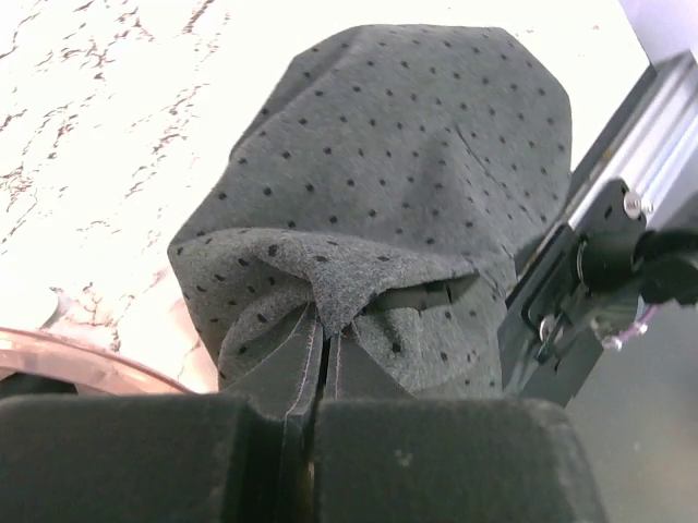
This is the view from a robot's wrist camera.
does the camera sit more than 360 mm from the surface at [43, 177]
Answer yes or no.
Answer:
No
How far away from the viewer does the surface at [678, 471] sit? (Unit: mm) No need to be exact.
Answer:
It's roughly 503 mm from the lens.
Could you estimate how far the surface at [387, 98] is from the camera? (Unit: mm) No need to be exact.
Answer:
The surface at [387, 98] sits about 271 mm away.
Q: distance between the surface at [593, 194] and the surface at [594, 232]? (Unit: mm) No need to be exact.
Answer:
Best guess: 46 mm.
